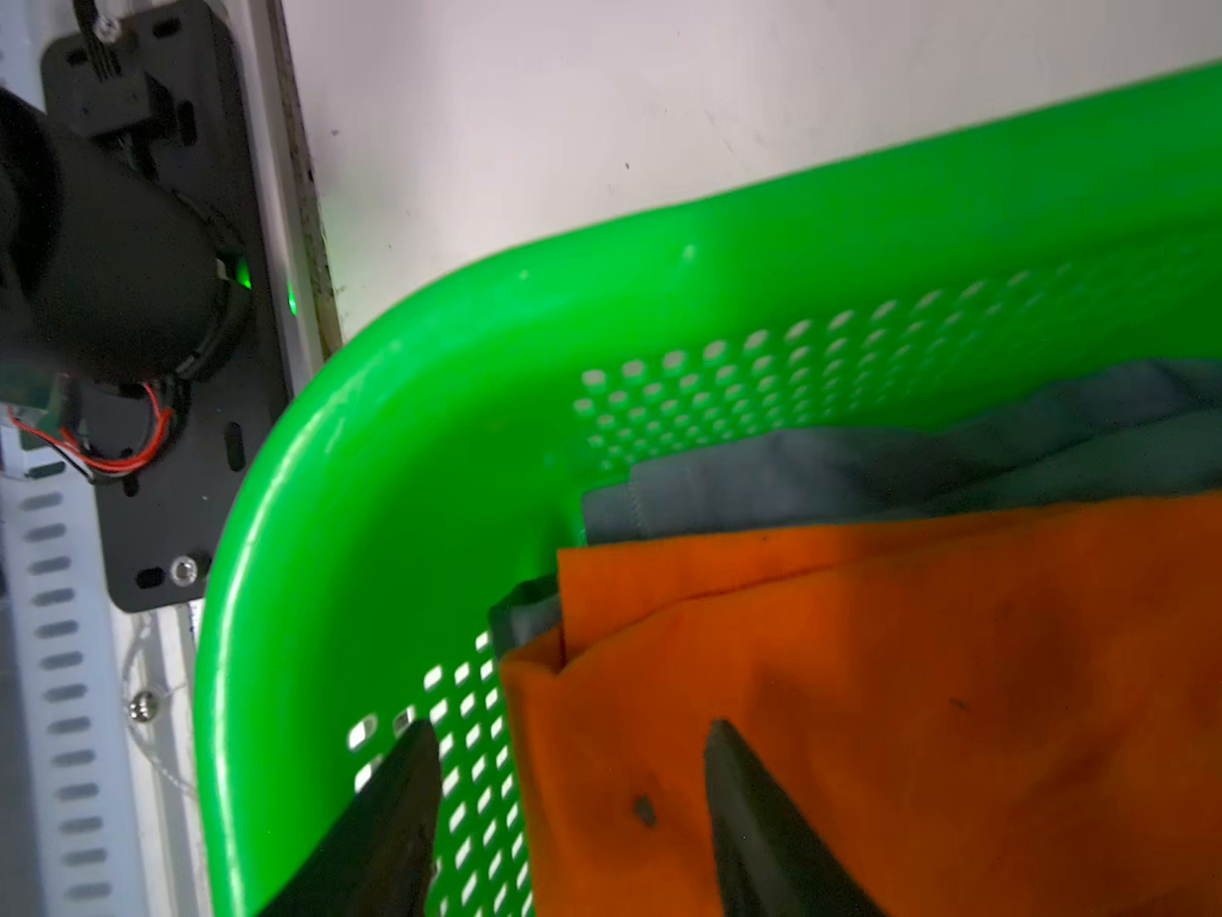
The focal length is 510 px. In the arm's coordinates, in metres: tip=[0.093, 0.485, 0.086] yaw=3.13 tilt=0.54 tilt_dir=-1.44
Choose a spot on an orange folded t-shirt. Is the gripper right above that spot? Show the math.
Orange folded t-shirt: pixel (946, 713)
Going straight down, the gripper lands at: (578, 693)
Gap right in the image ≈ 0.090 m
Gap up in the image ≈ -0.006 m
Image right, in the arm's axes = (cos(yaw), sin(yaw)) = (cos(3.13), sin(3.13)) = (-1.000, 0.012)
Image up, in the arm's axes = (-sin(yaw), cos(yaw)) = (-0.012, -1.000)
Move = gap right × image right + gap up × image up = 0.090 × (-1.000, 0.012) + (-0.006) × (-0.012, -1.000) = (-0.090, 0.007) m
Target = tip + move = (0.093, 0.485) + (-0.090, 0.007) = (0.003, 0.492) m
Length of the move = √((-0.090)² + 0.007²) = 0.090 m
Lined up (within 0.02 m)? 0.090 ≥ 0.02, so no
